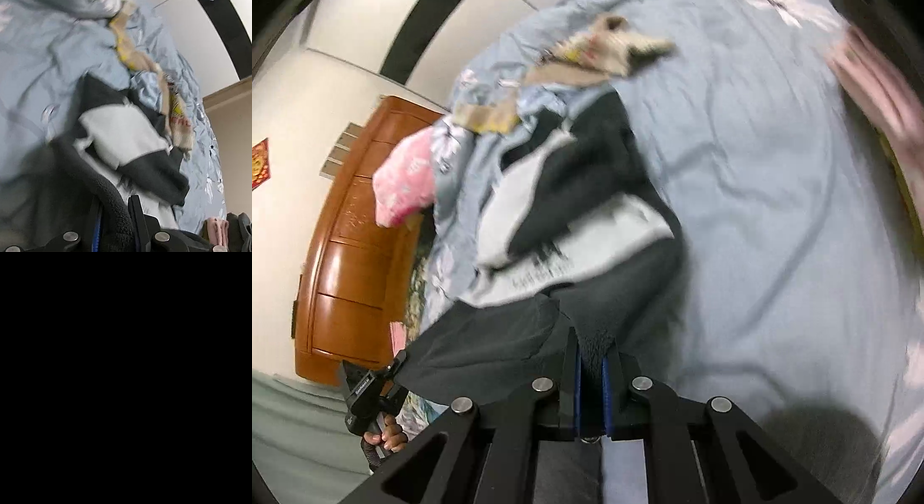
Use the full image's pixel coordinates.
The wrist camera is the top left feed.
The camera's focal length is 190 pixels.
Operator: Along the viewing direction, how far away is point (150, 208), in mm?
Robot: 407 millimetres
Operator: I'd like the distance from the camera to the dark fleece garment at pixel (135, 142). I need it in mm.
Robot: 407 millimetres
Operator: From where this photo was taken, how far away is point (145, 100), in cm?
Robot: 59.6 centimetres
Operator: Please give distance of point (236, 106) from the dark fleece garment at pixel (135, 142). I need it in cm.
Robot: 333.8 centimetres
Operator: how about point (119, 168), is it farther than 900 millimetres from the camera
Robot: no
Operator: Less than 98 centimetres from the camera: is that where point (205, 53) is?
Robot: no
